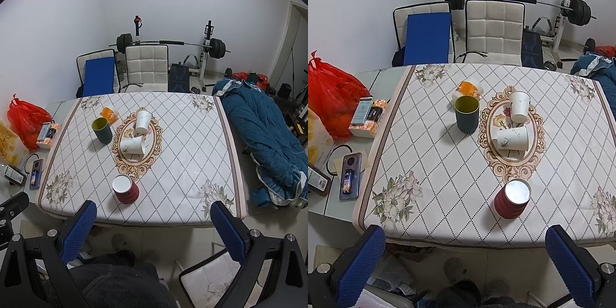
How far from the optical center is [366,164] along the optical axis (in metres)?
0.584

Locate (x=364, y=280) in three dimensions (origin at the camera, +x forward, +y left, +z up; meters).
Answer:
(0.076, 0.050, -0.063)

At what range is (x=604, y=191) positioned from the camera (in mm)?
493

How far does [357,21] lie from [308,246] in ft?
3.477

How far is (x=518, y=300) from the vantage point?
90.5 cm

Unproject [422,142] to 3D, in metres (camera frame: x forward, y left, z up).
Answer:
(0.610, 0.122, 0.038)

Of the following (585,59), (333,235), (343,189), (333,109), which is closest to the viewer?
(343,189)

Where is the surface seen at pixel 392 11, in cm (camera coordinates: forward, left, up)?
(104.6, 47.6, 99.9)

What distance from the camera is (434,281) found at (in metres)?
0.983

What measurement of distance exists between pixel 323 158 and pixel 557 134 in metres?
0.815

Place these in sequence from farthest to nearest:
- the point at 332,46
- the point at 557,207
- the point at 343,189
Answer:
the point at 332,46, the point at 343,189, the point at 557,207

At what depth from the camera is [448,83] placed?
0.736m

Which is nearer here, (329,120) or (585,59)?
(329,120)

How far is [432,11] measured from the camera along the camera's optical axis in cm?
108.0

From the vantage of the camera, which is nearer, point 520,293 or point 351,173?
point 351,173

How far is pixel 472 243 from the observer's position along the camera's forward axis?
467mm

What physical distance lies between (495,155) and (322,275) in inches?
21.34

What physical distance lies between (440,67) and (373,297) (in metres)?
1.000

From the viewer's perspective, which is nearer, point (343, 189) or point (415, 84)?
point (343, 189)

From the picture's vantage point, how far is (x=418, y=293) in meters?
0.935

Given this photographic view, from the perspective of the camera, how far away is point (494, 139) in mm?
600

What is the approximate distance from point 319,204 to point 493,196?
1.864ft

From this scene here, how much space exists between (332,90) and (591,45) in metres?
2.746
